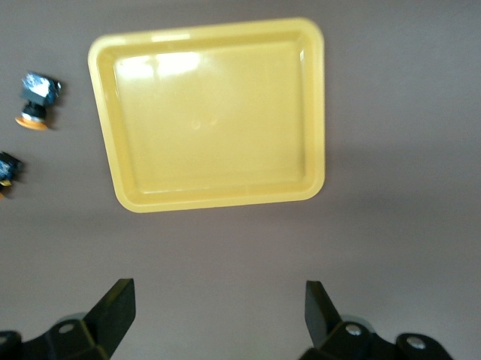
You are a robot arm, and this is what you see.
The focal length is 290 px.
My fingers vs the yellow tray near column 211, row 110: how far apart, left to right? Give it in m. 0.035 metres left, approximately.
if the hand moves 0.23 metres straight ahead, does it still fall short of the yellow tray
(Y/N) Y
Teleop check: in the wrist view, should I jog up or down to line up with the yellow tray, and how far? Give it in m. Just 0.136 metres up.
